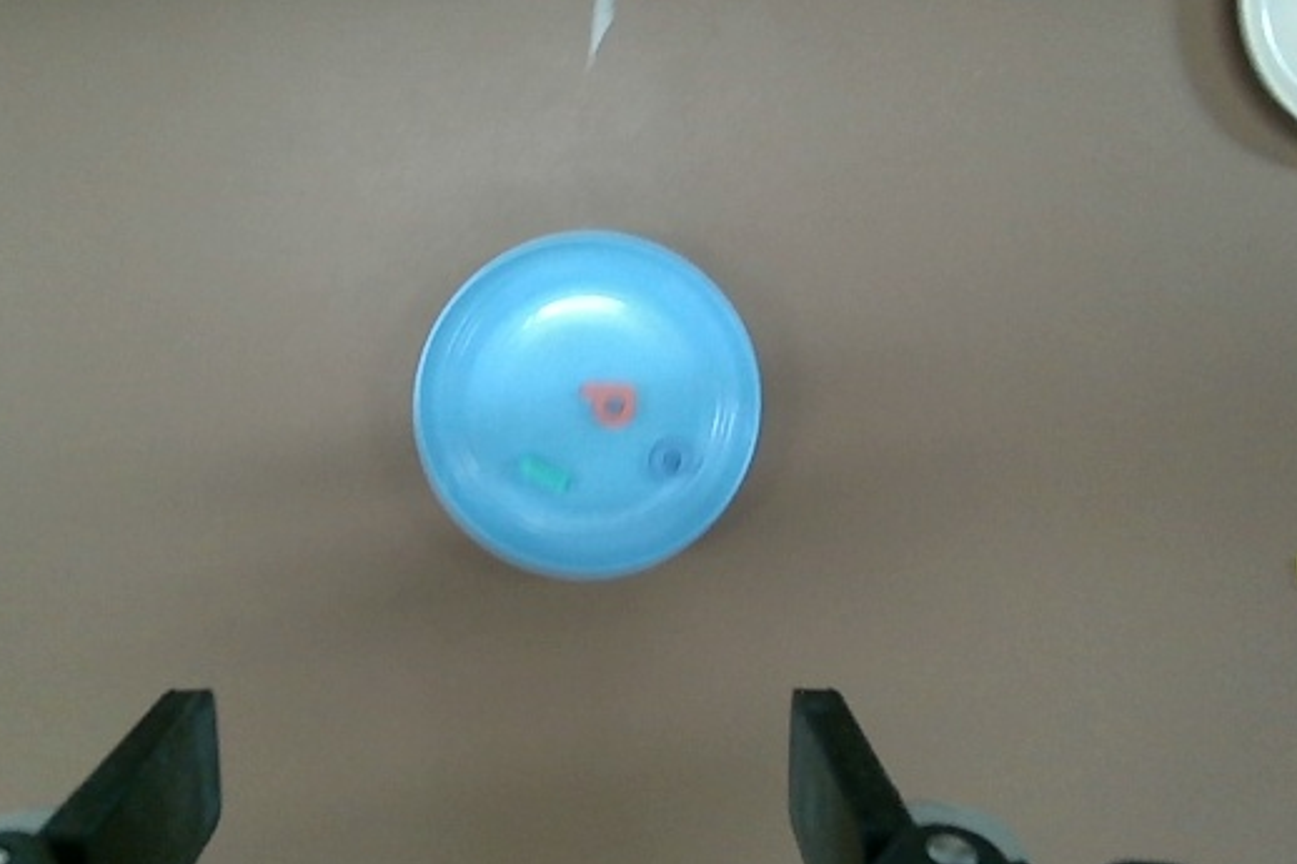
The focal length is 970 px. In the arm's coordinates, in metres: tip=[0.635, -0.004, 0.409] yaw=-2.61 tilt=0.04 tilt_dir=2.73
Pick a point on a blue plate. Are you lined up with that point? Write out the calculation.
Blue plate: pixel (512, 361)
Where the gripper would land: (535, 367)
Gap right in the image: about -0.014 m
Gap up in the image: about 0.005 m
Image right, in the arm's axes = (cos(yaw), sin(yaw)) = (cos(-2.61), sin(-2.61)) = (-0.862, -0.507)
Image up, in the arm's axes = (-sin(yaw), cos(yaw)) = (0.507, -0.862)
Move = gap right * image right + gap up * image up = -0.014 * (-0.862, -0.507) + 0.005 * (0.507, -0.862) = (0.015, 0.003) m
Target = tip + move = (0.635, -0.004) + (0.015, 0.003) = (0.650, -0.001) m
Distance to move = sqrt(0.015^2 + 0.003^2) = 0.015 m
Lined up (within 0.02 m)? 0.015 < 0.02, so yes
